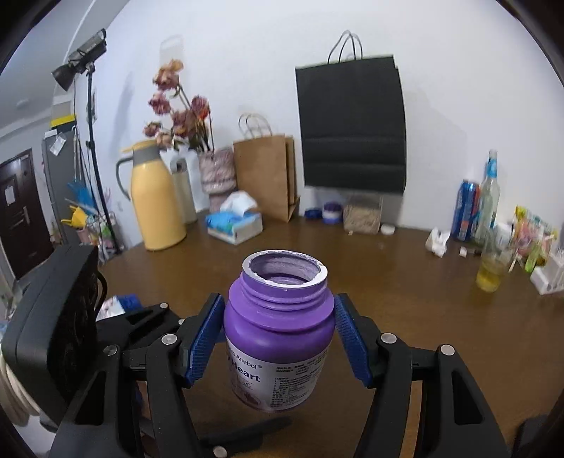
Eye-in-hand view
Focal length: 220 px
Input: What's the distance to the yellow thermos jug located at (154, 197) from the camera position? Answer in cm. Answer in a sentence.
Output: From the lens, the yellow thermos jug located at (154, 197) is about 50.4 cm away.
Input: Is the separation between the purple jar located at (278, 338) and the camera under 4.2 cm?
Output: nope
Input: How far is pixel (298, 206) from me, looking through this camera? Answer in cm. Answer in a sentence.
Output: Pixel (298, 206) is at a depth of 70.4 cm.
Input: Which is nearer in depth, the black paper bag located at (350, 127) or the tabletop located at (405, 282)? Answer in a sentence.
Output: Out of the black paper bag located at (350, 127) and the tabletop located at (405, 282), closest to the camera is the tabletop.
